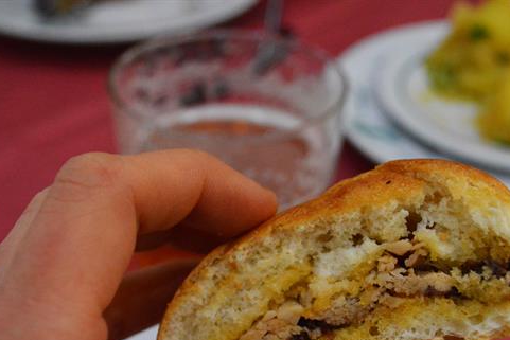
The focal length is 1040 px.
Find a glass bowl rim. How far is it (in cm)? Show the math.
Pixel: (234, 35)
Endpoints: (113, 63), (347, 84)
Span in the image = sqrt((347 - 113)^2 + (84 - 63)^2) = 235 px
Physical span: about 8.6 cm
Distance = focal length * physical span / span in the image = 1040 * 8.6 / 235 = 38.1 cm
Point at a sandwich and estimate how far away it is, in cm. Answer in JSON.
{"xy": [353, 287], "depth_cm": 24.1}
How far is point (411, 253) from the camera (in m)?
0.24
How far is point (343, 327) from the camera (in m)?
0.24
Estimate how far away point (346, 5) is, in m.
0.53
